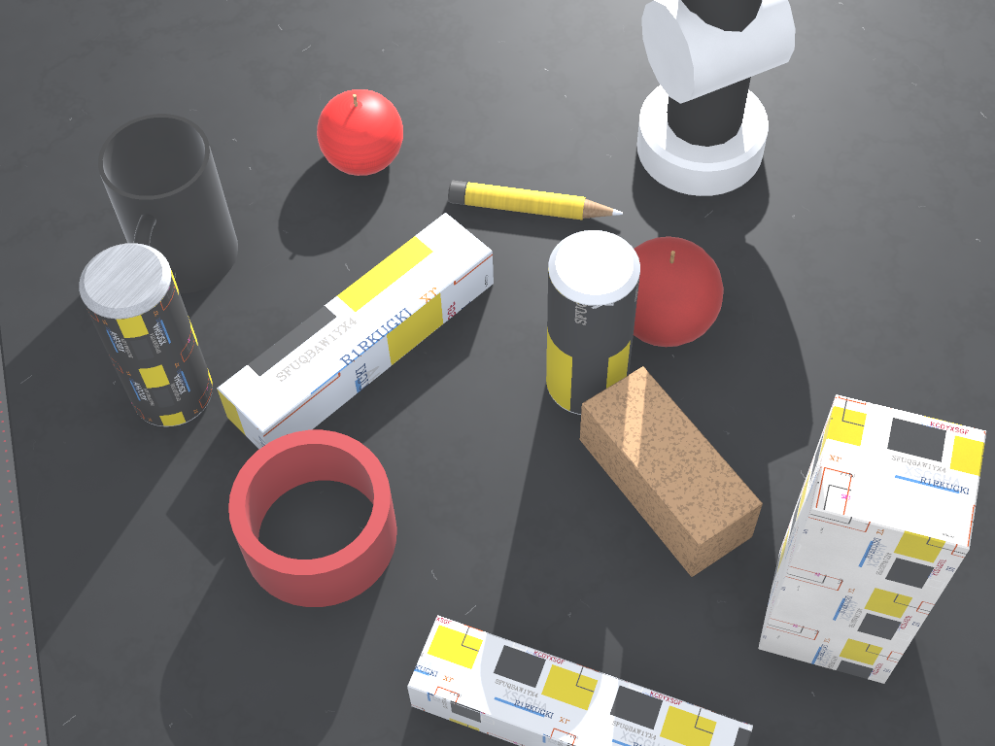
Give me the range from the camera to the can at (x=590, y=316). 32.0 in
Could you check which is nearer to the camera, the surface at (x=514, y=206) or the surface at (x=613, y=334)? The surface at (x=613, y=334)
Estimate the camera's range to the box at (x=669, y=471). 33.0 in
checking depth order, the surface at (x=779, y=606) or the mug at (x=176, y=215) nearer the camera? The surface at (x=779, y=606)
